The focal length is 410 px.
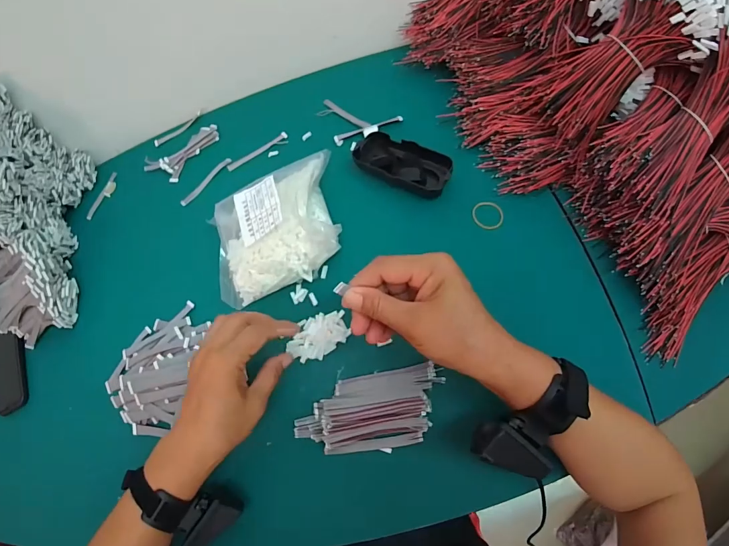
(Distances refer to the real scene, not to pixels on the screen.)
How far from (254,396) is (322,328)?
100mm

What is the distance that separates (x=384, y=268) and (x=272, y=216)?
0.149m

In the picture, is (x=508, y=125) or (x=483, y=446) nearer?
(x=483, y=446)

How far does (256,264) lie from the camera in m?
0.397

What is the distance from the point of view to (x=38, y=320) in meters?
0.412

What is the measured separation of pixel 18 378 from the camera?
0.403 meters

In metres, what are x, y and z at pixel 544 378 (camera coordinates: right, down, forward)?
(0.129, 0.073, 0.266)

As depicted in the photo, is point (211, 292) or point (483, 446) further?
point (211, 292)

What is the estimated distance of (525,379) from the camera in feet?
0.871

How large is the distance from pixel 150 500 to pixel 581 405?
32.8cm

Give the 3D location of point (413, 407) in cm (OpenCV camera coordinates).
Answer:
(4.4, 11.5, 34.0)

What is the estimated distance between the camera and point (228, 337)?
312 millimetres

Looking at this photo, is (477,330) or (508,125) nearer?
(477,330)

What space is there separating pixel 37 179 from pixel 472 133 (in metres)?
0.591

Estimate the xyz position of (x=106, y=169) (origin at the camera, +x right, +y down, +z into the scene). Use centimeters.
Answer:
(-41.3, -17.3, 56.0)

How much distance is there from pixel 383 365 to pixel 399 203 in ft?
0.578

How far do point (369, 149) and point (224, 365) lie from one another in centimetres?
28.8

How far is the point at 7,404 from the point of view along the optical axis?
1.275ft

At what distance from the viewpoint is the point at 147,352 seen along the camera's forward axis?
0.386 meters

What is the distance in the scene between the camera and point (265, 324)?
33.4 centimetres

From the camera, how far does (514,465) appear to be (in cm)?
27.2
